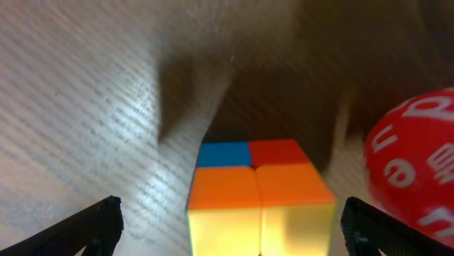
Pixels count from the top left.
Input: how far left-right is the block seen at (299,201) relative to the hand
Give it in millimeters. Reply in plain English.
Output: The arm's lateral step to align the jaws with the block seen at (299,201) is 24 mm to the right.
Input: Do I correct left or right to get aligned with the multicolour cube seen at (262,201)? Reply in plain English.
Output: The multicolour cube seen at (262,201) lies to the gripper's right.
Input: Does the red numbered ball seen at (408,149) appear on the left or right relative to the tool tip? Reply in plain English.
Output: With the gripper as reference, the red numbered ball seen at (408,149) sits to the right.
